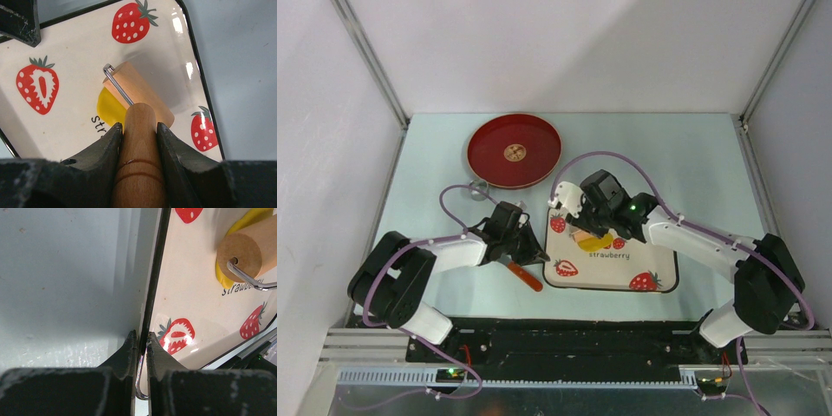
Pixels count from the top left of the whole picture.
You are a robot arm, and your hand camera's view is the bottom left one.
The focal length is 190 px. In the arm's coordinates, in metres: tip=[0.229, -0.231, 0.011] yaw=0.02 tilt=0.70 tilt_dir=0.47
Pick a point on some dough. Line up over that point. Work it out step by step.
Dough: pixel (221, 277)
Spot straight below the gripper: (141, 334)
Offset right in the picture ~ 0.091 m
Offset up in the picture ~ 0.028 m
Picture right, in the arm's axes = (cos(yaw), sin(yaw)) = (cos(0.02), sin(0.02)) = (1.000, 0.020)
Picture up, in the arm's axes = (-sin(yaw), cos(yaw)) = (-0.020, 1.000)
Move = offset right * picture right + offset up * picture up = 0.091 * (1.000, 0.020) + 0.028 * (-0.020, 1.000) = (0.090, 0.030) m
Target = tip + move = (0.229, -0.231) + (0.090, 0.030) = (0.319, -0.201) m
Length of the move = sqrt(0.090**2 + 0.030**2) = 0.095 m
Already lined up (within 0.02 m)? 0.095 >= 0.02, so no
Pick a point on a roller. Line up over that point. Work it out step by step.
Roller: pixel (272, 240)
Spot straight below the gripper: (141, 334)
Offset right in the picture ~ 0.082 m
Offset up in the picture ~ 0.069 m
Picture right, in the arm's axes = (cos(yaw), sin(yaw)) = (cos(0.02), sin(0.02)) = (1.000, 0.020)
Picture up, in the arm's axes = (-sin(yaw), cos(yaw)) = (-0.020, 1.000)
Move = offset right * picture right + offset up * picture up = 0.082 * (1.000, 0.020) + 0.069 * (-0.020, 1.000) = (0.081, 0.071) m
Target = tip + move = (0.229, -0.231) + (0.081, 0.071) = (0.310, -0.160) m
Length of the move = sqrt(0.081**2 + 0.071**2) = 0.108 m
Already lined up (within 0.02 m)? 0.108 >= 0.02, so no
